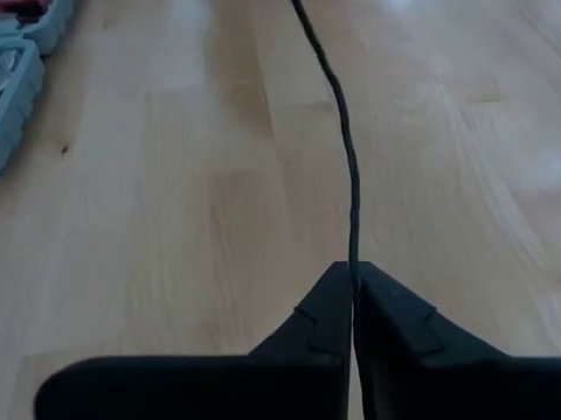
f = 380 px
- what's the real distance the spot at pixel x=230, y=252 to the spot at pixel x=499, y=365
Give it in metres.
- 0.177 m
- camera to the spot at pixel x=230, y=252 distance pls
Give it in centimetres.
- 20.6 cm
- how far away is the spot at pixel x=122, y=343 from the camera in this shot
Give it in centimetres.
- 18.2 cm
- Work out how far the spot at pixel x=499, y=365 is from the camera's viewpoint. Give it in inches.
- 1.4 in
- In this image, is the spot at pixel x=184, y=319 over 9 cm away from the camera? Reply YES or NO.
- YES
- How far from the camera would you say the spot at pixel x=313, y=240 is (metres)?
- 0.206 m
